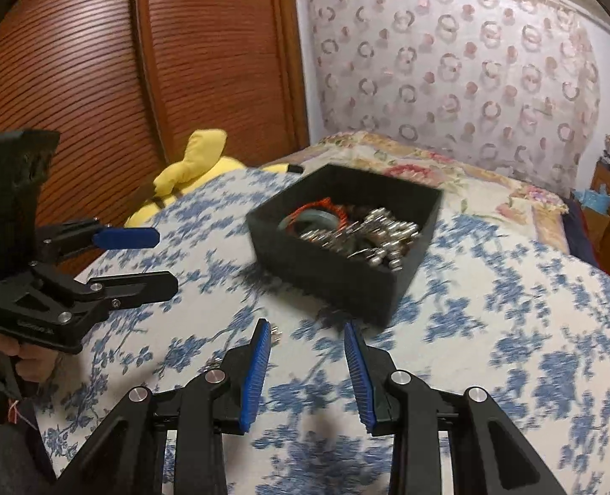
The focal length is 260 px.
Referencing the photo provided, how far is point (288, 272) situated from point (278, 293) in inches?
0.82

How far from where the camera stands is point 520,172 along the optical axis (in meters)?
1.394

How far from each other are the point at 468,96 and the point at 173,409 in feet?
6.858

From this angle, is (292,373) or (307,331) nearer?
(292,373)

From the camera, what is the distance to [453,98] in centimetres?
142.3

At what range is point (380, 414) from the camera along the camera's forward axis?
0.063 metres

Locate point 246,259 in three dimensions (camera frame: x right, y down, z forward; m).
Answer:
(-0.057, 0.011, 0.251)

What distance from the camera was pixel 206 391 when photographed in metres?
0.065

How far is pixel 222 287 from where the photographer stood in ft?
0.736

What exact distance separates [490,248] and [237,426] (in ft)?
0.906

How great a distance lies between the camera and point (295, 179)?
1.267 ft

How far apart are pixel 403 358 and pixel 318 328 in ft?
0.211

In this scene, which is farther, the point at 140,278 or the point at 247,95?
the point at 247,95

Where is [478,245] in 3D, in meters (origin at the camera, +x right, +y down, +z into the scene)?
(0.183, -0.005, 0.231)

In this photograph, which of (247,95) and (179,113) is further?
(247,95)

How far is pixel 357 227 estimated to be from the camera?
0.779ft

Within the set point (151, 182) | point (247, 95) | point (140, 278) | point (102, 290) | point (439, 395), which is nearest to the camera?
point (439, 395)

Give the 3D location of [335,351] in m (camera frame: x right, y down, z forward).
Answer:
(0.021, 0.070, 0.165)

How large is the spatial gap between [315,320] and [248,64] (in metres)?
1.147

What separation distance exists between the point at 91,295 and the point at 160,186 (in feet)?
1.807

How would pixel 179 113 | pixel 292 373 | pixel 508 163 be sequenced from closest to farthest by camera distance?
pixel 292 373 → pixel 179 113 → pixel 508 163

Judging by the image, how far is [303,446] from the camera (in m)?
0.116

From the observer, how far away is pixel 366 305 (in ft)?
0.553
